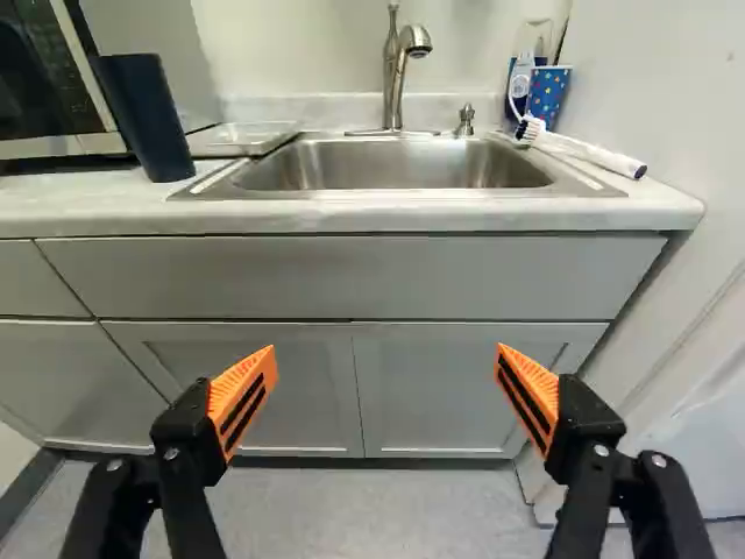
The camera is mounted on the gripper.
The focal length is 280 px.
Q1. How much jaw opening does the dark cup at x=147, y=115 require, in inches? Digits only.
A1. 3.3

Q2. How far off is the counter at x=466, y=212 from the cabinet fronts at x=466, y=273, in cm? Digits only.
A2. 8.6

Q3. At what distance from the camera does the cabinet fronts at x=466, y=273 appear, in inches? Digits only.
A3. 15.7

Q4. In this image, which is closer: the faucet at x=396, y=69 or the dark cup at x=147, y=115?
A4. dark cup

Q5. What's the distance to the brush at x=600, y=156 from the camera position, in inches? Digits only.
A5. 18.5

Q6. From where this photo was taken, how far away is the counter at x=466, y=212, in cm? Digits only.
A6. 35.9

